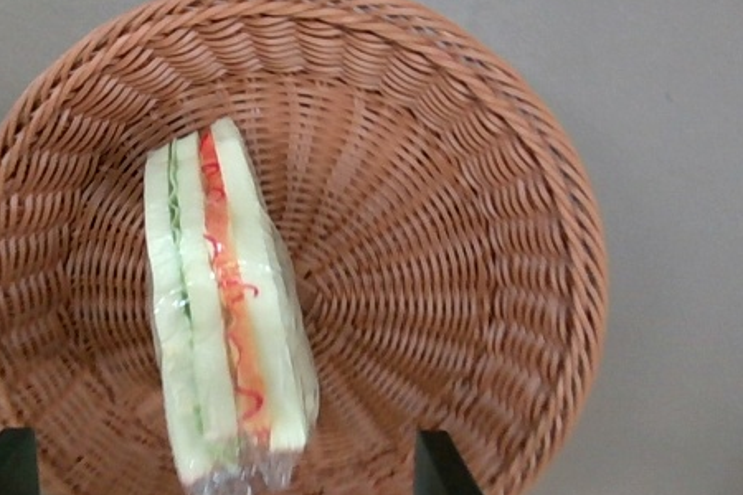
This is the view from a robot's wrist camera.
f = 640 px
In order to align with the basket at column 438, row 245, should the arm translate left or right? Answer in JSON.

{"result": "right"}

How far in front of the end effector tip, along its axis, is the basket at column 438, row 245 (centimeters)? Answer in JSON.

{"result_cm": 15.9}

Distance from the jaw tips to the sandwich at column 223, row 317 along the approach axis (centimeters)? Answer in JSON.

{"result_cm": 8.1}

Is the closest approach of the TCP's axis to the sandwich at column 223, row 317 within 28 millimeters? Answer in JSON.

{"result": true}

